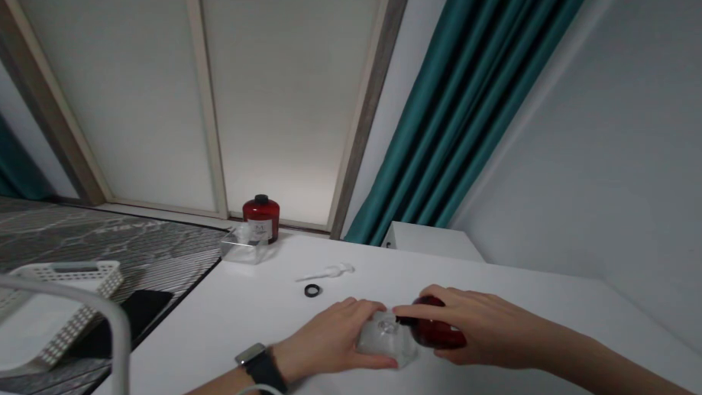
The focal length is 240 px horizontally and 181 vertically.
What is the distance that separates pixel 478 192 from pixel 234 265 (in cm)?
123.4

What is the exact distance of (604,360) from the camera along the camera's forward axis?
194mm

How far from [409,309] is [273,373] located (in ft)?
0.57

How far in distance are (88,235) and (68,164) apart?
4.554 ft

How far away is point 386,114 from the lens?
109.0 cm

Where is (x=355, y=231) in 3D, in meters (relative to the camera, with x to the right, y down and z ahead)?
(0.028, 0.289, 1.488)

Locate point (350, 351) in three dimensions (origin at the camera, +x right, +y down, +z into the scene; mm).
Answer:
(-1, 251, 282)

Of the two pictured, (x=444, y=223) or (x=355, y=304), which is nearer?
(x=355, y=304)

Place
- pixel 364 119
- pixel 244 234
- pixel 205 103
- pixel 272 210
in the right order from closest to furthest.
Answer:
pixel 244 234 → pixel 272 210 → pixel 364 119 → pixel 205 103

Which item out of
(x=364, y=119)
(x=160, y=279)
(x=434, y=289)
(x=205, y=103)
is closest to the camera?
(x=434, y=289)

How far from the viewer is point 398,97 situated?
3.341 ft

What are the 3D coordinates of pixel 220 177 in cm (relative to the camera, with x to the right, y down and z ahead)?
(-87.0, -17.7, 161.7)

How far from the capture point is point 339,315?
1.058 ft

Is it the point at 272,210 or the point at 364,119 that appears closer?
the point at 272,210

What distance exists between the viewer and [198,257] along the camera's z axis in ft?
2.37

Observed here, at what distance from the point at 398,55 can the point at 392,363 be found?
4.044 feet

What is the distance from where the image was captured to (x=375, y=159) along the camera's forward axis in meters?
1.21

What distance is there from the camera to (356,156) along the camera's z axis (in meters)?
1.29

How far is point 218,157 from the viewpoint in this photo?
1513 millimetres

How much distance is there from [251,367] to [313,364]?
0.07m

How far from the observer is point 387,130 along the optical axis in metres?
1.11

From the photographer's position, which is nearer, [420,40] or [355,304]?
[355,304]

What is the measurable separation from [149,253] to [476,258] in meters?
1.29
